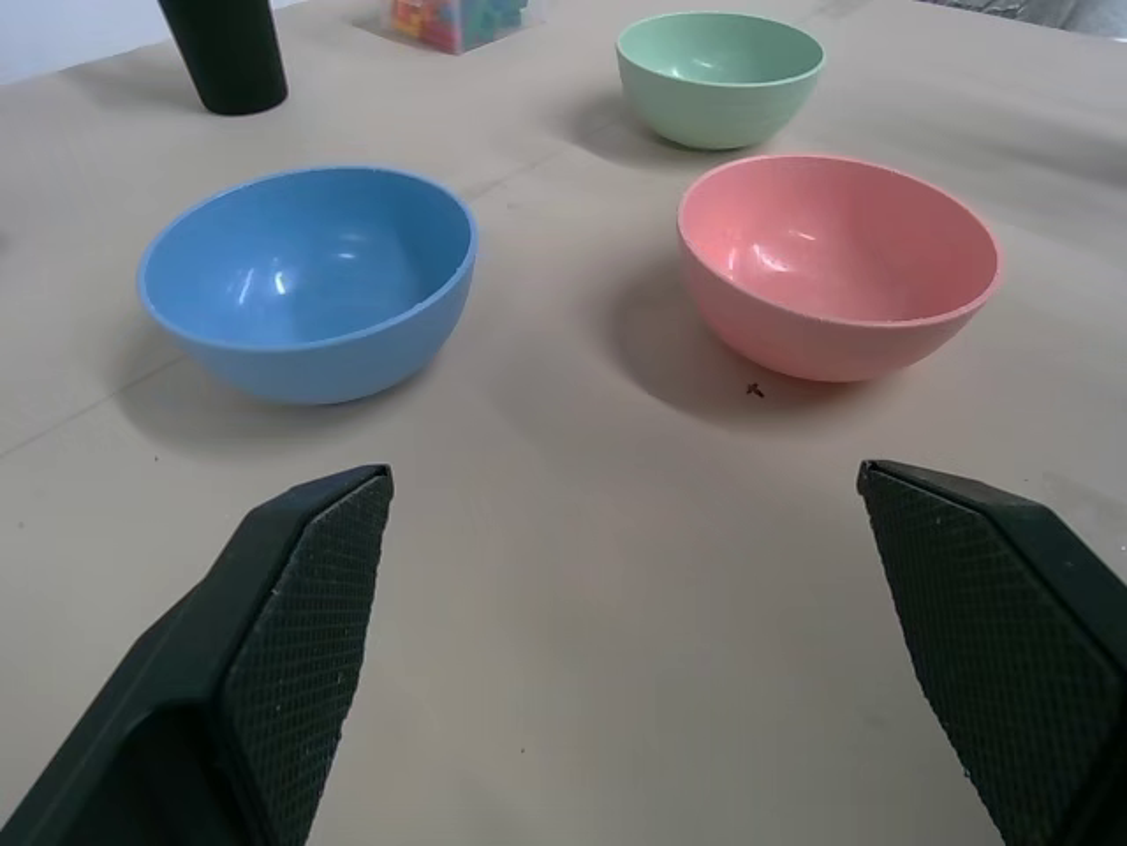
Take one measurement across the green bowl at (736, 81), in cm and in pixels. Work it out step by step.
Physical size ≈ 11.6 cm
Endpoints: (622, 81), (814, 81)
Apparent size = 814 - 622 = 192 px
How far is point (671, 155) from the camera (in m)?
0.47
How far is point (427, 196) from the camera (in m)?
0.32
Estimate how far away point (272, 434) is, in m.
0.29
